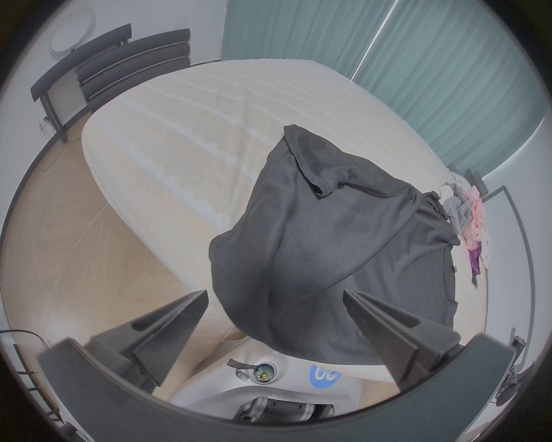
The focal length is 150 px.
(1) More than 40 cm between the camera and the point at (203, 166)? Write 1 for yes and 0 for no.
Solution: 0
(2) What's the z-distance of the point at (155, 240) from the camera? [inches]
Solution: 5.6 in
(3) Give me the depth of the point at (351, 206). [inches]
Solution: 7.8 in
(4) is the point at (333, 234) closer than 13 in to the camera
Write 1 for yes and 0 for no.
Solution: 1
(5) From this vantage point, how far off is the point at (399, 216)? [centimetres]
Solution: 22.9 cm
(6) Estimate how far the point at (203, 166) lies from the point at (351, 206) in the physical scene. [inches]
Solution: 8.3 in
